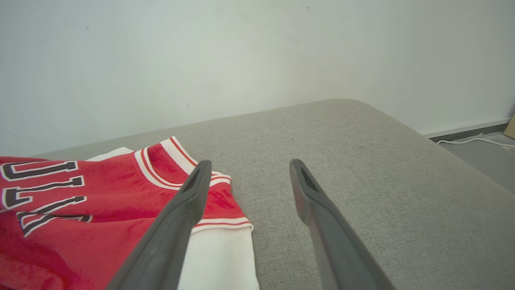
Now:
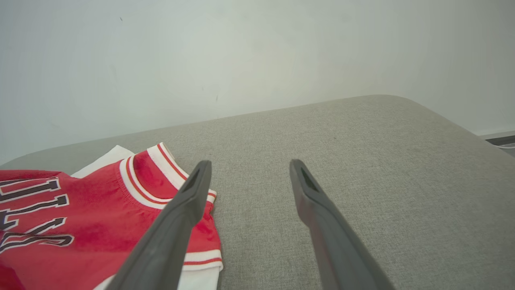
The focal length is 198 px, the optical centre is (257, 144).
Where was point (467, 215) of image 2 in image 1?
[397, 201]
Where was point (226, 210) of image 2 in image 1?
hidden
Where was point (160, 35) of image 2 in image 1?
[128, 44]
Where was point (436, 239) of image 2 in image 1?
[369, 222]
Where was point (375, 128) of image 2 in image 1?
[329, 129]
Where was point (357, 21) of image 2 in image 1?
[317, 32]
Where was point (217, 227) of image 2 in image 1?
hidden
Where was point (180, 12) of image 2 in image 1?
[147, 22]
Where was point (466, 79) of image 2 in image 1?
[417, 83]
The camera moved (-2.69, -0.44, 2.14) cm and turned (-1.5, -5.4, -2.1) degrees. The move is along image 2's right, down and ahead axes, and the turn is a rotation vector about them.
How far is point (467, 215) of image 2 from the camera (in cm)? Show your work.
Same point in image 1: (397, 201)
Lens distortion: too large to triangulate
Depth by eye ~ 16.8 cm
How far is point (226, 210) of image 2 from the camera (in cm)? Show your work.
Same point in image 1: hidden, so can't triangulate
Depth by eye ~ 20.7 cm
